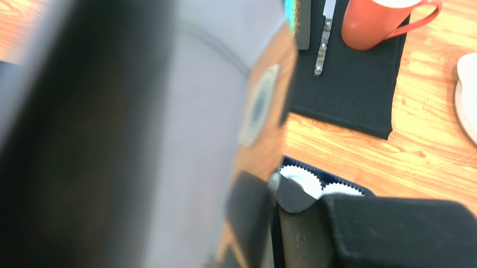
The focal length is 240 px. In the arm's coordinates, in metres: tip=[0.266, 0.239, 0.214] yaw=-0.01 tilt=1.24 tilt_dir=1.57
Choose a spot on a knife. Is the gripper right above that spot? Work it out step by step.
Knife: pixel (322, 52)
Going straight down, the gripper lands at: (241, 194)
Gap right in the picture ≈ 0.133 m
Gap up in the picture ≈ 0.222 m
Picture right, in the arm's axes = (cos(yaw), sin(yaw)) = (cos(-0.01), sin(-0.01)) = (1.000, -0.010)
Picture up, in the arm's axes = (-sin(yaw), cos(yaw)) = (0.010, 1.000)
Move = gap right × picture right + gap up × picture up = 0.133 × (1.000, -0.010) + 0.222 × (0.010, 1.000) = (0.135, 0.221) m
Target = tip + move = (0.266, 0.239) + (0.135, 0.221) = (0.401, 0.460) m
Length of the move = √(0.135² + 0.221²) = 0.259 m
Lined up (within 0.02 m)? 0.259 ≥ 0.02, so no
